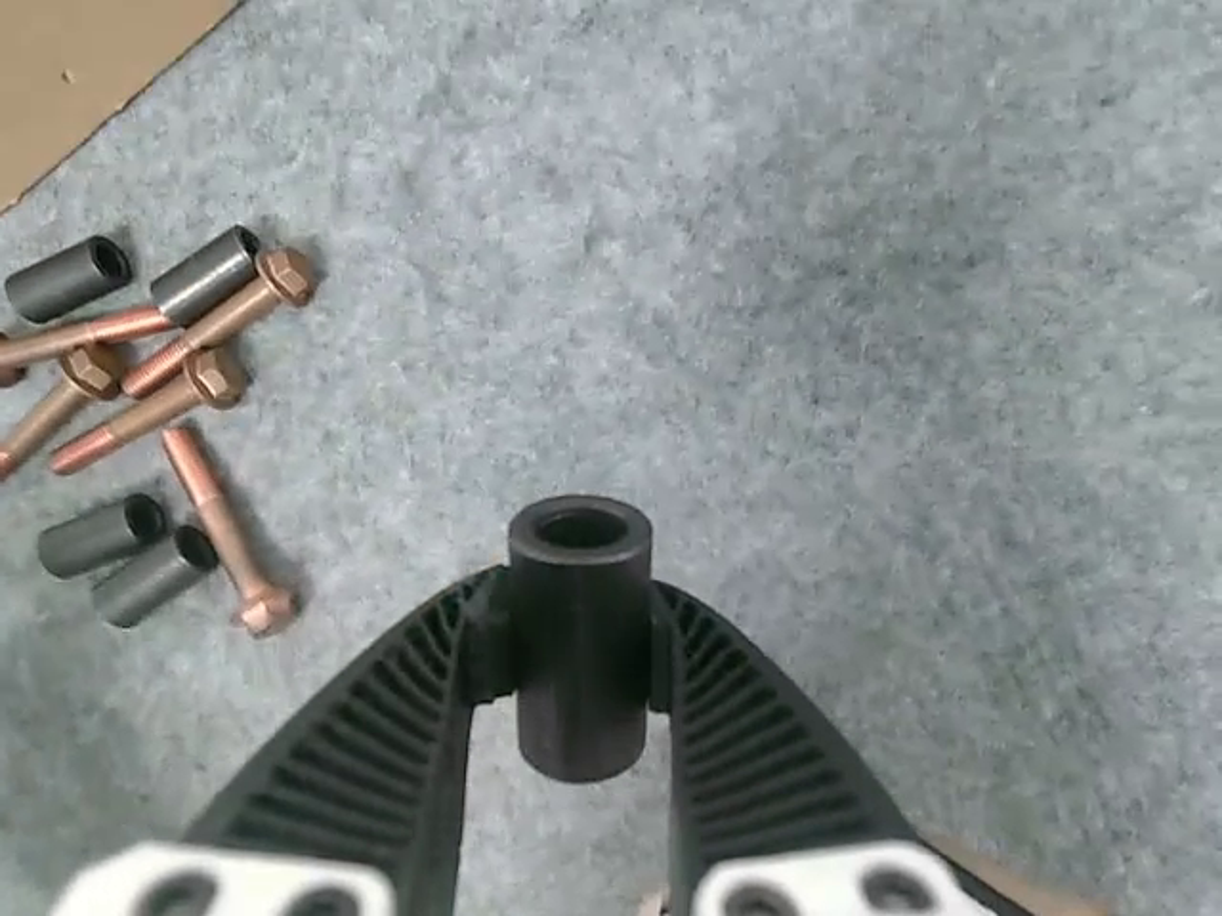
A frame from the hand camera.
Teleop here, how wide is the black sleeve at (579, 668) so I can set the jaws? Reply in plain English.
The span of the black sleeve at (579, 668) from edge to edge is 19 millimetres.

